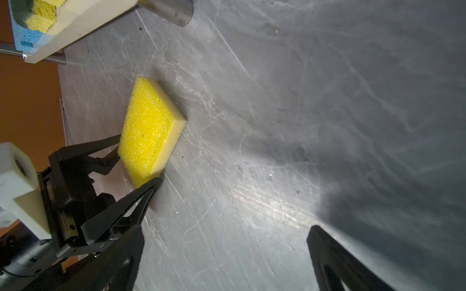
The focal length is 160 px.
TCP to the yellow sponge near (154, 125) along tool axis: 9.5 centimeters
required lateral move for the yellow sponge near (154, 125): Left
